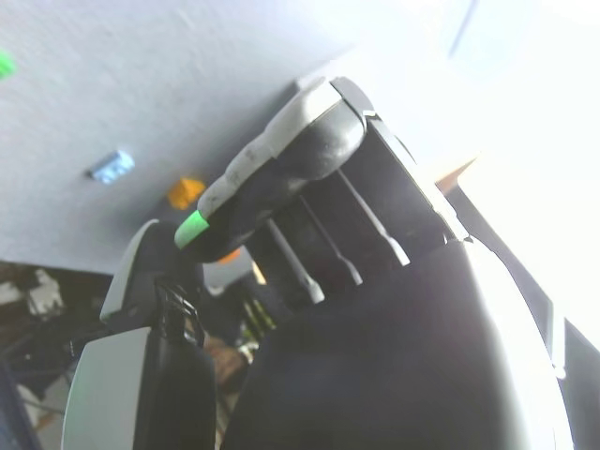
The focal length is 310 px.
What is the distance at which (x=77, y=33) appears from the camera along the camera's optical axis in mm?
175

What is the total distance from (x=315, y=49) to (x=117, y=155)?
0.20 meters

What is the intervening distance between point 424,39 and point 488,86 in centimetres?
13.3

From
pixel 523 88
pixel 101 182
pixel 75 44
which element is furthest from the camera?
pixel 523 88

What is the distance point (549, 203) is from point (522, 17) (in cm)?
26.9

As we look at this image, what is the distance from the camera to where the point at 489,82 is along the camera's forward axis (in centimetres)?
42.9

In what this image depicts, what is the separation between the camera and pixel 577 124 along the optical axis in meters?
0.38

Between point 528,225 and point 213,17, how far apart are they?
1.816 feet

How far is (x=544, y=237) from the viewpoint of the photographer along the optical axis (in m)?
0.52

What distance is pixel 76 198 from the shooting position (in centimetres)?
28.1

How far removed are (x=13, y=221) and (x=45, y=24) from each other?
18.4 cm

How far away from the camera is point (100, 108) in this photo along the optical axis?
222 mm

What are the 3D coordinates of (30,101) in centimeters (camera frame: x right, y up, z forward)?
(-18.5, 8.8, 19.1)

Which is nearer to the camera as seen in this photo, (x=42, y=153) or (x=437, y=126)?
(x=42, y=153)

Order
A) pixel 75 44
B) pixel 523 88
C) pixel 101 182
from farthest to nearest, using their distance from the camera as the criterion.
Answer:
pixel 523 88 → pixel 101 182 → pixel 75 44

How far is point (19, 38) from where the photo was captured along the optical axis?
161 mm

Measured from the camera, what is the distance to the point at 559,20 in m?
0.32

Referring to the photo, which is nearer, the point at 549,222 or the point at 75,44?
the point at 75,44

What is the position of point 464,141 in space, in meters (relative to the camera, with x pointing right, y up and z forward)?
(0.145, 0.099, 0.312)

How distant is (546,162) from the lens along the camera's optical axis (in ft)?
1.45

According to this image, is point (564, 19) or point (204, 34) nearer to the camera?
point (204, 34)

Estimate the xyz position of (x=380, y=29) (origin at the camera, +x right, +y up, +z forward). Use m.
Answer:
(0.060, 0.213, 0.312)

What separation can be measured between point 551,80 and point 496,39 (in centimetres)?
8.4
